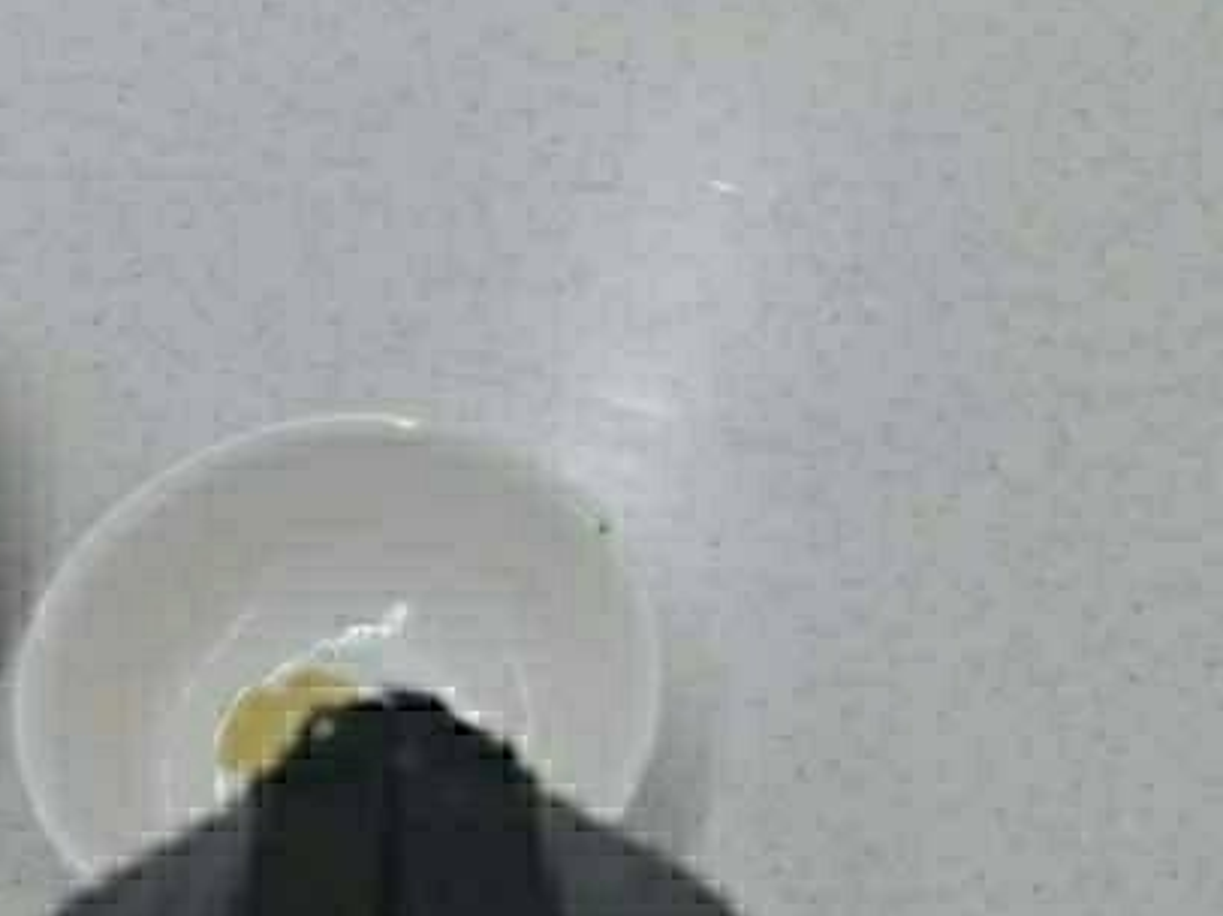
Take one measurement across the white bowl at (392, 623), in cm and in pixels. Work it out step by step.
Actual size ~ 14.0 cm
Opposite edges: (20, 663), (646, 597)
Apparent size = sqrt((646 - 20)**2 + (663 - 597)**2) = 629 px
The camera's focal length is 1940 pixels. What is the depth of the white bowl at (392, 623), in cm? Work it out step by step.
Distance = focal length * actual size / apparent size = 1940 * 14.0 / 629 = 43.2 cm
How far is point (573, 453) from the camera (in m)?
0.489
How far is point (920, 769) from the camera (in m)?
0.439
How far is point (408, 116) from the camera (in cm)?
54.7
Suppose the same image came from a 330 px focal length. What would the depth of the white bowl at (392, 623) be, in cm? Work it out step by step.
Distance = focal length * actual size / apparent size = 330 * 14.0 / 629 = 7.3 cm
